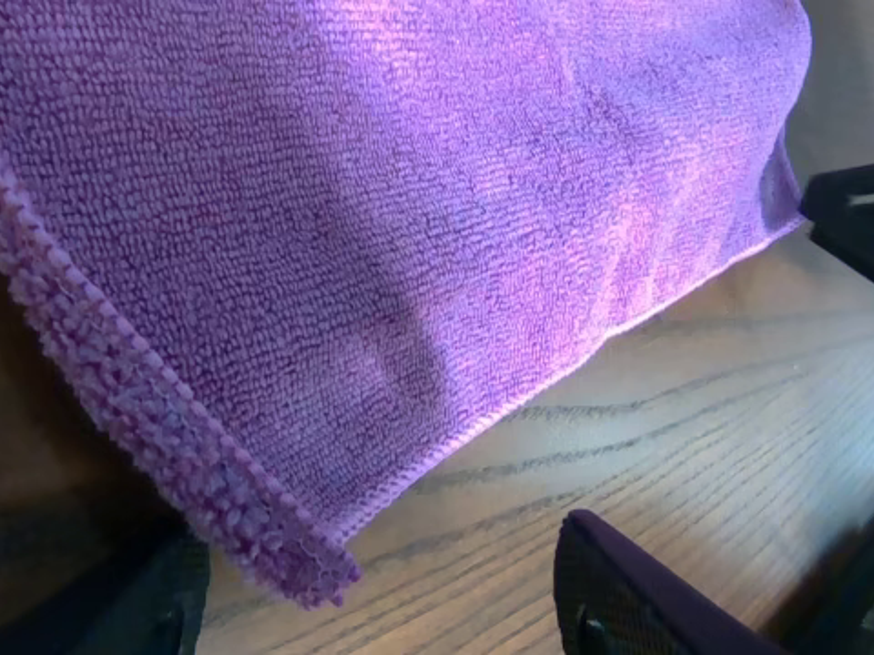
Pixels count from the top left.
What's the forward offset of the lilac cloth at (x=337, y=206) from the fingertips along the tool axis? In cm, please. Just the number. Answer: 3.7
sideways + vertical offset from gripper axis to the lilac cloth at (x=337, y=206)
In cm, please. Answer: left by 0.6 / up by 4.4
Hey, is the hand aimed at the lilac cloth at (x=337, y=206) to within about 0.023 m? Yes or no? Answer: no
